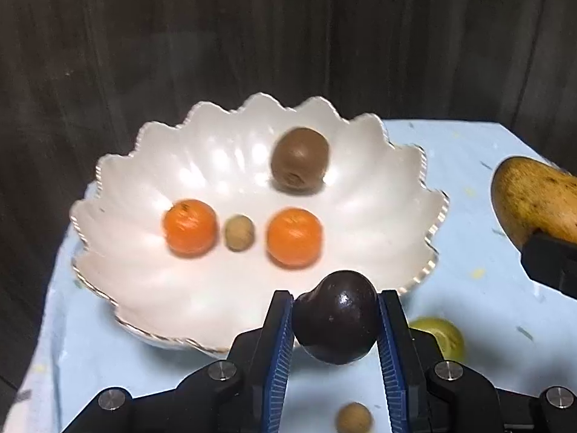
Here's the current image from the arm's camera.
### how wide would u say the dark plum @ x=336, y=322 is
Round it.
Approx. 3 centimeters

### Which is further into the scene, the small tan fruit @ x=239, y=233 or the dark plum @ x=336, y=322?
The small tan fruit

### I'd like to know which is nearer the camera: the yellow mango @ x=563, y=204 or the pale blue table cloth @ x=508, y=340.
The yellow mango

